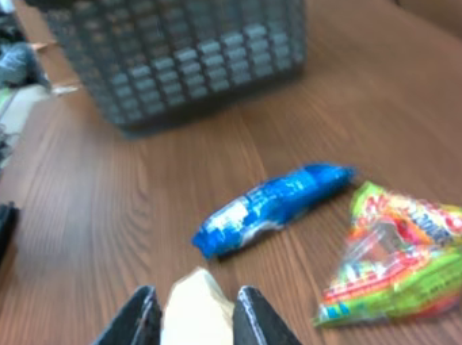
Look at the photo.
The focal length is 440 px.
Could you estimate how far the blue wrapper at (282, 198) is from the fingertips of the gripper, in inches? No need to be exact. -> 15 inches
